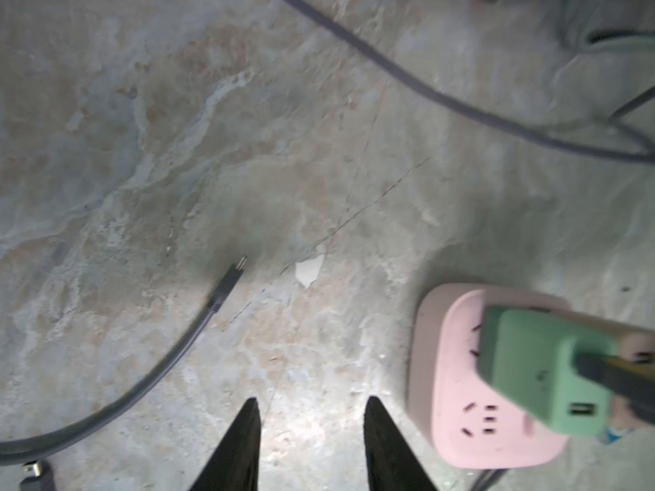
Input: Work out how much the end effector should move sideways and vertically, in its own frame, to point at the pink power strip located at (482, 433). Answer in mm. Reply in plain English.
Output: The gripper should go 100 mm right and 74 mm down.
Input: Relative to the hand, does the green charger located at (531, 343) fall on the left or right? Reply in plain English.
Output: From what I can see, right.
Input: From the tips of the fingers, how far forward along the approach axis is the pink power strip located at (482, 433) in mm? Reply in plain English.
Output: It's 36 mm.
